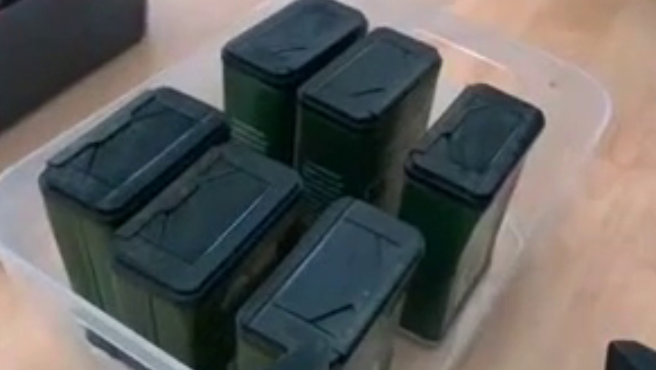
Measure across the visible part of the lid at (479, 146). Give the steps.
Actual span ≈ 3.0 cm
Opposite edges: (441, 117), (510, 171)
Apparent span = sqrt((510 - 441)^2 + (171 - 117)^2) = 88 px
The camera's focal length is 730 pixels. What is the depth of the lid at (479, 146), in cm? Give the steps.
Depth = focal length * actual span / apparent span = 730 * 3.0 / 88 = 24.9 cm
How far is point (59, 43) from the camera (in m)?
0.340
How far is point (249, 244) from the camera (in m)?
0.202
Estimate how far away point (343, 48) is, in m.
0.274
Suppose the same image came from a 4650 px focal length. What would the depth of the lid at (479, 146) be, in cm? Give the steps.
Depth = focal length * actual span / apparent span = 4650 * 3.0 / 88 = 158.5 cm
